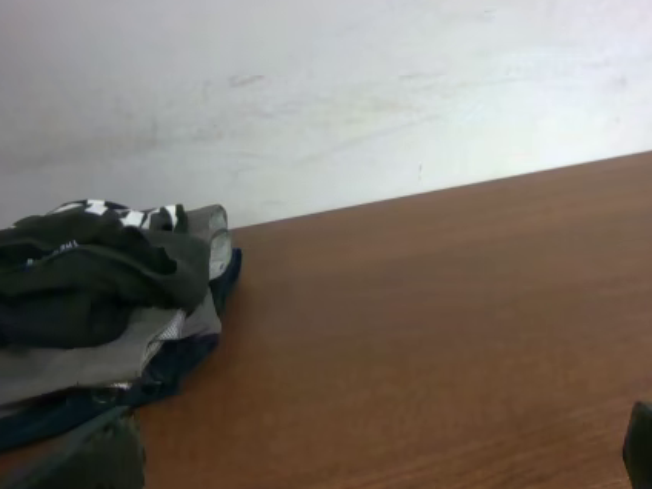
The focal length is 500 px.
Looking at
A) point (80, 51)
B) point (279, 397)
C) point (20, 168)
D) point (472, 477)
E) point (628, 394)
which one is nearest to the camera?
point (472, 477)

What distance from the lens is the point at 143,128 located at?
22.80 inches

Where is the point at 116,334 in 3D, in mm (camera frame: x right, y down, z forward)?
(-143, 62, 360)

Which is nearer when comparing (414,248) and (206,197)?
(414,248)

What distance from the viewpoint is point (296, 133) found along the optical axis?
589 mm

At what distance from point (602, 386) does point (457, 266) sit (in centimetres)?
18.3

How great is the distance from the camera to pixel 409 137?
599 mm

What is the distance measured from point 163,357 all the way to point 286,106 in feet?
1.04

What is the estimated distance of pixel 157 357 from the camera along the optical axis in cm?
37.0

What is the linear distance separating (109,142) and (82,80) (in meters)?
0.07

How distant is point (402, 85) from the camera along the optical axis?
571 mm

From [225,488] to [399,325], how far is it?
0.17 metres

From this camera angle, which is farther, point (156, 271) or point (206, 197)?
point (206, 197)

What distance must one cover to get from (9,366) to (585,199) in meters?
0.55

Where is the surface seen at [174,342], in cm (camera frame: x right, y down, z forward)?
(-11.1, 7.3, 38.4)

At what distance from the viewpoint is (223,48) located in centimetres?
54.7

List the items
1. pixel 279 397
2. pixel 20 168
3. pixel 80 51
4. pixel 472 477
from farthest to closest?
pixel 20 168 > pixel 80 51 > pixel 279 397 > pixel 472 477

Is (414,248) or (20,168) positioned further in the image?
(20,168)

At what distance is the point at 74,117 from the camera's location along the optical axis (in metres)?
0.57

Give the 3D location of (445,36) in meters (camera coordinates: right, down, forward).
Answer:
(0.134, -0.233, 0.550)

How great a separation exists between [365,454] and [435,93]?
427 mm

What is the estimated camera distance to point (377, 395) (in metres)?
0.34

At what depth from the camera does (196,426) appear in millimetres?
348
